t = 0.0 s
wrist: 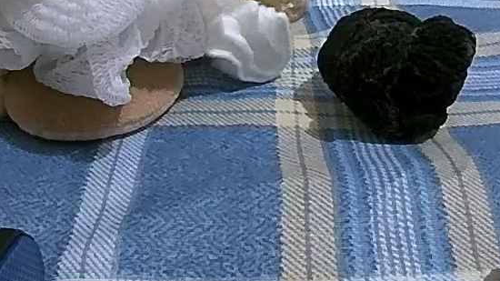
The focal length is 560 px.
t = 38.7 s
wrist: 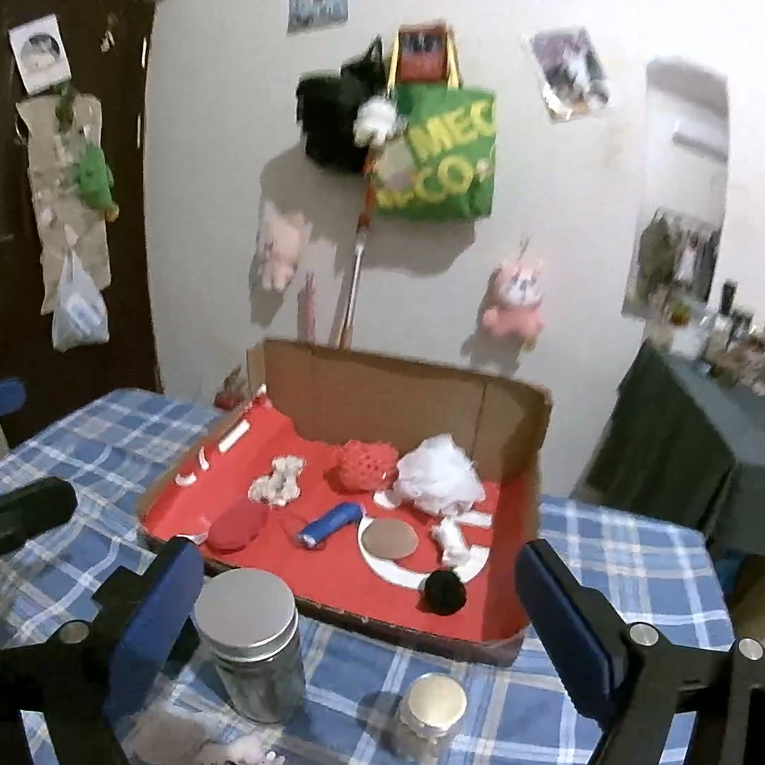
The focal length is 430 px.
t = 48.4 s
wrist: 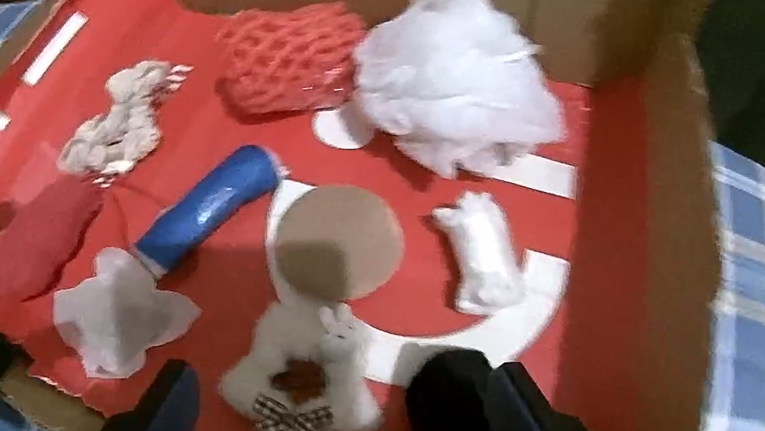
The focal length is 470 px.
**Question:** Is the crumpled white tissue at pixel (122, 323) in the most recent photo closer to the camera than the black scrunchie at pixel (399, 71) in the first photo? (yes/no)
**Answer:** No

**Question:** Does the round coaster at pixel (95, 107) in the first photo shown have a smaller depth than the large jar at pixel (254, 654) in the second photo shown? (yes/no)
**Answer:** Yes

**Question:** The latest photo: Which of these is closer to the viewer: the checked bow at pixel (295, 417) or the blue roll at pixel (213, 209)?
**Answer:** The checked bow

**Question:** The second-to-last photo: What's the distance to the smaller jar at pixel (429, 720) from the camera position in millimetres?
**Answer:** About 201 mm

